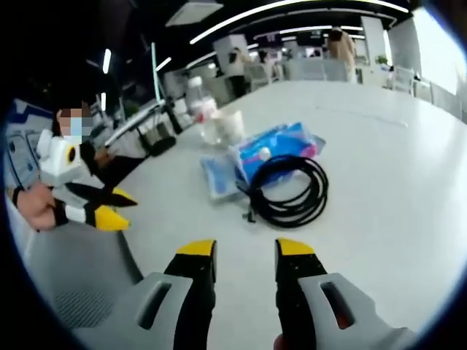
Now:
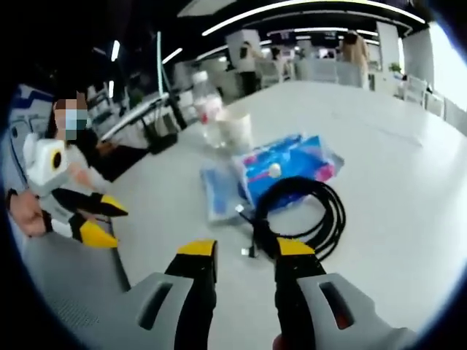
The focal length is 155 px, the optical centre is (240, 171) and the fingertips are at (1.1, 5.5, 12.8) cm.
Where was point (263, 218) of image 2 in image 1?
[258, 188]
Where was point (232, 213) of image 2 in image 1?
[231, 190]
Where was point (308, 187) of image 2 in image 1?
[294, 164]
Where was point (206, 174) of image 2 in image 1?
[207, 163]
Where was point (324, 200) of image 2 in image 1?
[309, 172]
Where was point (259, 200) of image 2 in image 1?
[253, 178]
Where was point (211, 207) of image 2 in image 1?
[213, 188]
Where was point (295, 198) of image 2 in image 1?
[285, 173]
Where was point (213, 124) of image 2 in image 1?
[209, 122]
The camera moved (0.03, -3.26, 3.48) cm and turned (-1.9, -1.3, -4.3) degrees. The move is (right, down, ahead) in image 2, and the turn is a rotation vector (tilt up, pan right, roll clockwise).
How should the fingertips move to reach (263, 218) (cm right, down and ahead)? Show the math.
In image 1: (258, 188)
Lens distortion: small
With the camera's turn undone = (258, 188) rotated by (1.9, 1.3, 4.3) degrees = (260, 184)
Shift in y = 184 - 218 = -34 px
Pixels from centre = 184 - 171 = 13 px
Depth = (focal length * move down - pixels from centre * move ahead) / shift = (155 * (-3.26) - 13 * 3.48) / (-34) = (-505.3 - 45.24) / (-34) = -550.54 / (-34) = 16.2 cm
Right of the camera: about 2.5 cm
Down from the camera: about 5.1 cm
Offset = (right, down, depth) - fingertips = (2.5, 5.1, 16.2) - (1.1, 5.5, 12.8) = (1.4, -0.4, 3.4) cm
If I closed now, would that point be between the fingertips? no
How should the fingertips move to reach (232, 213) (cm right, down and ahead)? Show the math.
In image 1: (231, 190)
Lens distortion: small
With the camera's turn undone = (231, 190) rotated by (1.9, 1.3, 4.3) degrees = (233, 184)
Shift in y = 184 - 213 = -29 px
Pixels from centre = 184 - 171 = 13 px
Depth = (focal length * move down - pixels from centre * move ahead) / shift = (155 * (-3.26) - 13 * 3.48) / (-29) = (-505.3 - 45.24) / (-29) = -550.54 / (-29) = 19.0 cm
Right of the camera: about -1.0 cm
Down from the camera: about 5.3 cm
Offset = (right, down, depth) - fingertips = (-1.0, 5.3, 19.0) - (1.1, 5.5, 12.8) = (-2.1, -0.2, 6.2) cm
If I closed now, would that point be between the fingertips? no
